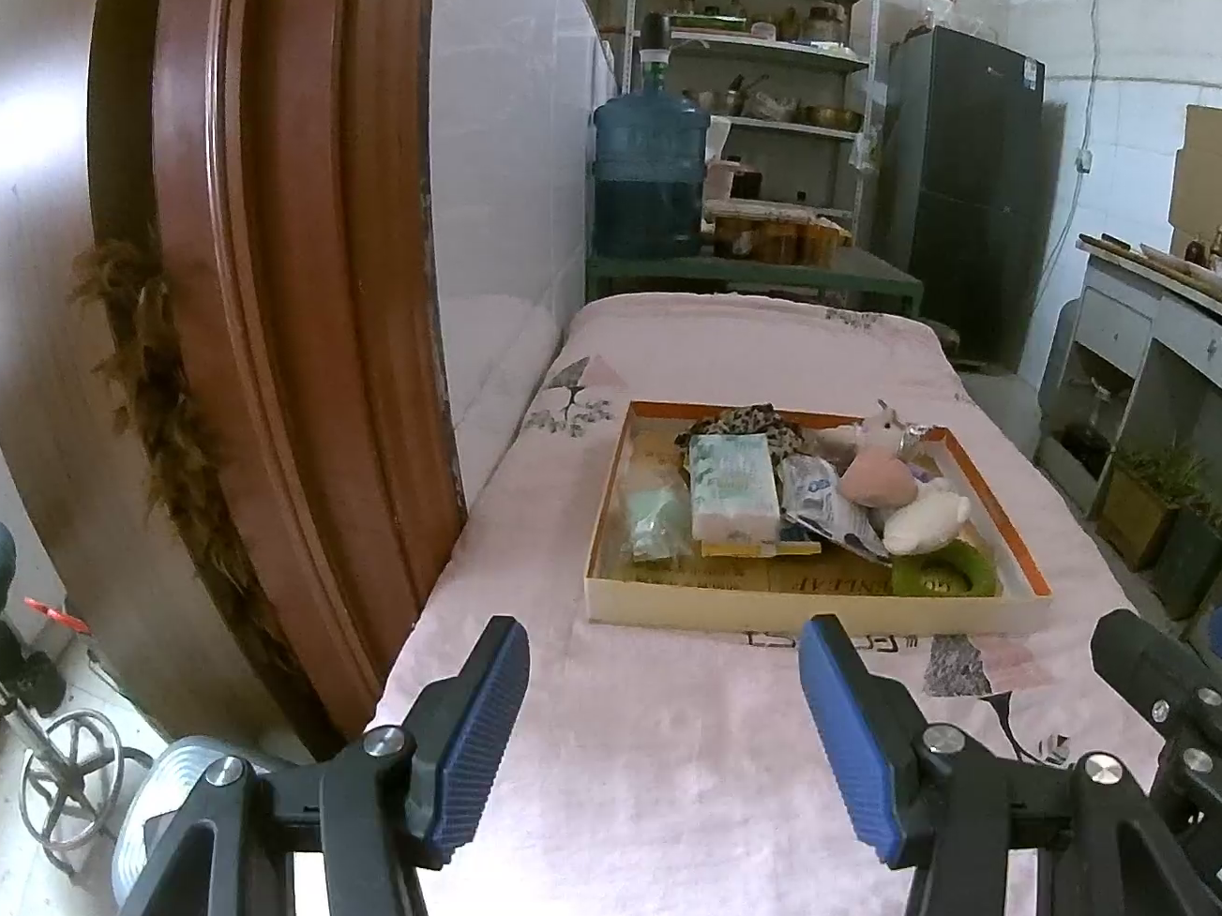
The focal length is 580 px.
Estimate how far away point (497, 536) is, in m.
0.390
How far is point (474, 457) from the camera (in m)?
0.425
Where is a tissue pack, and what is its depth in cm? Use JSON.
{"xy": [733, 484], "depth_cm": 35.5}
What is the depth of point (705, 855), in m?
0.209
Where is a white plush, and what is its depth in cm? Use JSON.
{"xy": [924, 518], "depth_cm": 33.5}
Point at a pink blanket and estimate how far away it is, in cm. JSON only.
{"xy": [675, 807], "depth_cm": 22.9}
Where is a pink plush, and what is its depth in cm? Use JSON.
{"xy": [877, 476], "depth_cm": 34.9}
